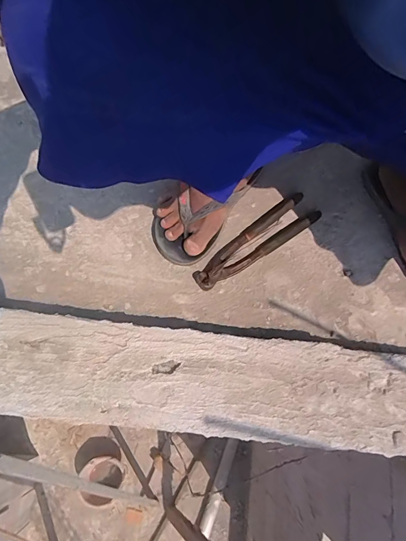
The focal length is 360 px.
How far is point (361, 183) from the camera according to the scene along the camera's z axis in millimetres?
639

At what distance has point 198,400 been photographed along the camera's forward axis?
0.455m

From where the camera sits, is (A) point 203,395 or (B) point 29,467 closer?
(A) point 203,395

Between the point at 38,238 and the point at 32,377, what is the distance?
0.230 m

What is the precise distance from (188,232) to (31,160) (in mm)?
311

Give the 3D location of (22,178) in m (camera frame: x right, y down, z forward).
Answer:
(-0.306, -0.155, 0.615)

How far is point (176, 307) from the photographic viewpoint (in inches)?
21.60

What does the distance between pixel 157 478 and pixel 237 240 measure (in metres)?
2.503

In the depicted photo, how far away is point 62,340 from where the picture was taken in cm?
47.1

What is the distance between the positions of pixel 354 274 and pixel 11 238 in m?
0.550

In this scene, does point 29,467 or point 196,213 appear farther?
point 29,467

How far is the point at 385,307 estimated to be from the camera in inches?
22.32

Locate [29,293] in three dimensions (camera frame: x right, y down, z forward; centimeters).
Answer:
(-26.8, 3.6, 54.7)

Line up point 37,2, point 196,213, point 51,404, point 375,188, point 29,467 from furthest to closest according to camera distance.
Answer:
point 29,467 → point 375,188 → point 196,213 → point 51,404 → point 37,2

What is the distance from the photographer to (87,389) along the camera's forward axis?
0.452 meters

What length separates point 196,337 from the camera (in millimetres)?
479

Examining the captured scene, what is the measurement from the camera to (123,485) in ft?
7.820

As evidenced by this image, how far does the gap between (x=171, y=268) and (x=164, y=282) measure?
0.026m

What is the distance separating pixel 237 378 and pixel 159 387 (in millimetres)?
102

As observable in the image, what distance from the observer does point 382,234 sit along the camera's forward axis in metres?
0.610

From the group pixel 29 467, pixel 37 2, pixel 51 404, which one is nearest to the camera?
pixel 37 2

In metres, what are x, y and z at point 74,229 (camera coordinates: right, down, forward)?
(-0.208, -0.065, 0.583)

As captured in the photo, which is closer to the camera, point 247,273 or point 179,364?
point 179,364
